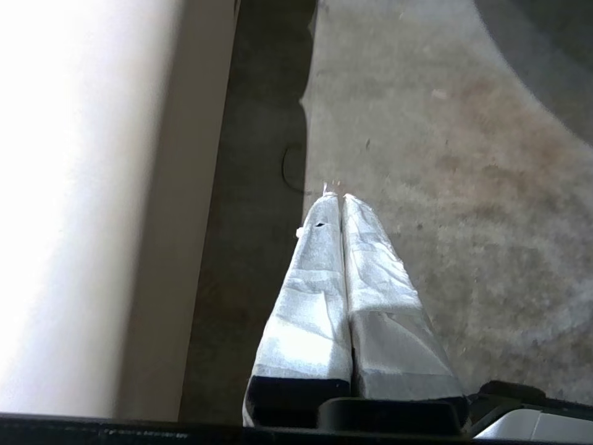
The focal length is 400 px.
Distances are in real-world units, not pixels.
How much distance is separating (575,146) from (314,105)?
48.7 centimetres

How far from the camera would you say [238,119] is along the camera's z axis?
70.5cm

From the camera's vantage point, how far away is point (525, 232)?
686mm

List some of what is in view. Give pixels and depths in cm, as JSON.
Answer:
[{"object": "pale sofa", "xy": [29, 186], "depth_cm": 21.1}]

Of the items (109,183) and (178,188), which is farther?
(178,188)

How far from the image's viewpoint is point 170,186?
277 mm

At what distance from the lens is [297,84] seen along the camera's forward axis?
2.388ft

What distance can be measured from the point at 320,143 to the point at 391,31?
10.73 inches

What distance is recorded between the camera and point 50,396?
0.19m

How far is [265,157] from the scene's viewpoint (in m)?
0.69

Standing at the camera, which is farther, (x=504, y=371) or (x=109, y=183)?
(x=504, y=371)

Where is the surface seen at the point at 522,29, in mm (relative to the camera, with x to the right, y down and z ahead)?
(445, -380, 783)

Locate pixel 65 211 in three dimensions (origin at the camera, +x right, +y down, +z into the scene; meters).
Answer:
(-0.121, -0.006, 0.211)

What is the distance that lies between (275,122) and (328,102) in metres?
0.10

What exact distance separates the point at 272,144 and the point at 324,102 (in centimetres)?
12.6

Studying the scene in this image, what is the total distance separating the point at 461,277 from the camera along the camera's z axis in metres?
0.66

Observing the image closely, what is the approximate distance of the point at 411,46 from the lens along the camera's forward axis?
76.0cm

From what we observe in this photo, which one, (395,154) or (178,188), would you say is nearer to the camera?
(178,188)
